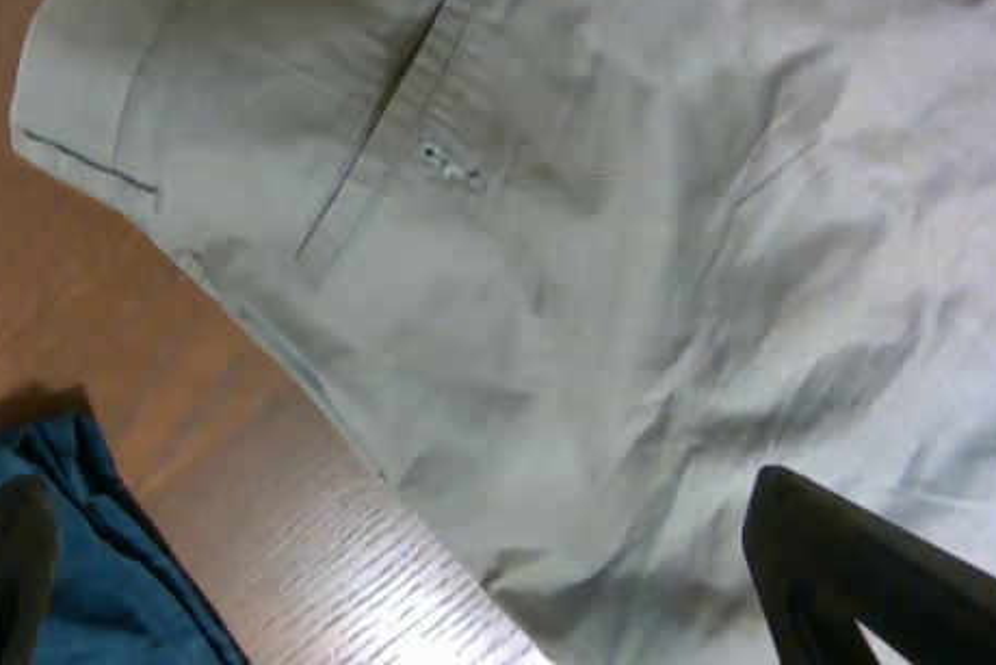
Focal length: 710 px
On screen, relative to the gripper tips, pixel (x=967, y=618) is lower.
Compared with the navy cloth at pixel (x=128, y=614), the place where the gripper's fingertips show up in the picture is higher.
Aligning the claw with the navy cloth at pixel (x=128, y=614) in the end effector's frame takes 112 mm to the left and 181 mm down.
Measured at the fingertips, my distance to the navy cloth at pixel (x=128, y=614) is 251 mm.
